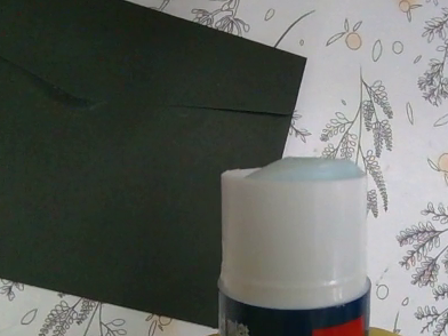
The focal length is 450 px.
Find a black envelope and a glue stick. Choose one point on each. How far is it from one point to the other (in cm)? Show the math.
Black envelope: at (82, 117), depth ≈ 18.2 cm
Glue stick: at (294, 282), depth ≈ 6.3 cm
Gap in the image plane ≈ 9.4 cm
Depth gap = 18.2 − 6.3 = 11.9 cm
Straight-line distance = √(gap in the image plane² + depth gap²) = √(9.4² + 11.9²) = 15.2 cm
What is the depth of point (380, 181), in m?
0.205
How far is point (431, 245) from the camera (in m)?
0.205
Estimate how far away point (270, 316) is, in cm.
6.3
